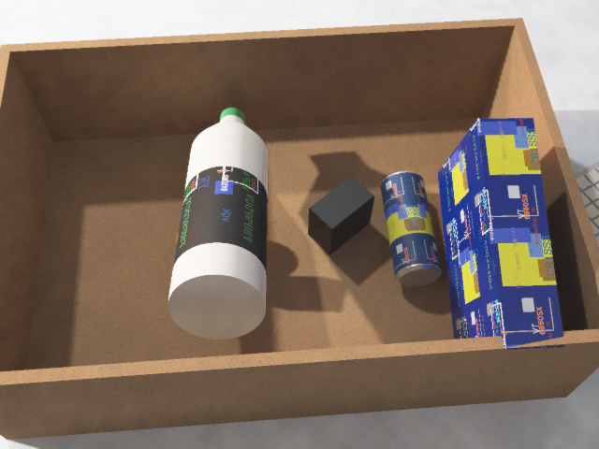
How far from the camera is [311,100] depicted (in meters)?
0.92

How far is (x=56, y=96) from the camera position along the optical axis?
0.87 m

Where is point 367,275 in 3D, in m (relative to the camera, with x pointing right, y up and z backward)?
(0.081, -0.061, -0.851)

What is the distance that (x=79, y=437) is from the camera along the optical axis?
0.76 m

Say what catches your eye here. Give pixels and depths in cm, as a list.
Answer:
- bottle [223,234]: 65.8 cm
- can [410,229]: 82.2 cm

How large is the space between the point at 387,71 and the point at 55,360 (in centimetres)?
51.6

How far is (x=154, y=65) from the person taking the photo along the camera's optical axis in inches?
33.08

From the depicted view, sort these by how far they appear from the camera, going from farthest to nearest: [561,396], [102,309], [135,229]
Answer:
[135,229]
[102,309]
[561,396]

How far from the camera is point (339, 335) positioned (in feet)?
2.66

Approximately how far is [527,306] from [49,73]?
1.936ft

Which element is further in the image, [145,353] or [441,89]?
[441,89]

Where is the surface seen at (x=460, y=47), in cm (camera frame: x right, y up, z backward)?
(19.2, 21.1, -85.4)

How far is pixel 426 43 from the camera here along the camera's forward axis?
845 millimetres

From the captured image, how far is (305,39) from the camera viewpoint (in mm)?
824

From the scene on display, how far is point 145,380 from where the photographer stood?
0.63 m

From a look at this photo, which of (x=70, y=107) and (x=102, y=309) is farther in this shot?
(x=70, y=107)

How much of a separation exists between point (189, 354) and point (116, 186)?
0.818ft

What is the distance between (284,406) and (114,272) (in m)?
0.27
